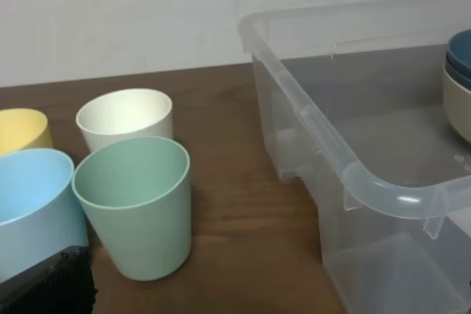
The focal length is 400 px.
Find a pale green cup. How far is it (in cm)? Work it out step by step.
Location: (131, 183)
Endpoints: (130, 139), (134, 279)
Size in the image = sqrt((134 - 130)**2 + (279 - 139)**2) = 140 px
Actual size ~ 10.1 cm
Depth = focal length * actual size / size in the image = 400 * 10.1 / 140 = 28.9 cm
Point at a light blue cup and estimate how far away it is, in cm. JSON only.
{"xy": [20, 231], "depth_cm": 23.6}
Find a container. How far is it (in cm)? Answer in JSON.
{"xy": [415, 195], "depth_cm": 16.3}
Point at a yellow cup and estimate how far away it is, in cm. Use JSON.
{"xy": [6, 130], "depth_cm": 33.6}
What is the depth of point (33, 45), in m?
0.555
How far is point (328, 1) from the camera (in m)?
0.587
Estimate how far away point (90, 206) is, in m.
0.236
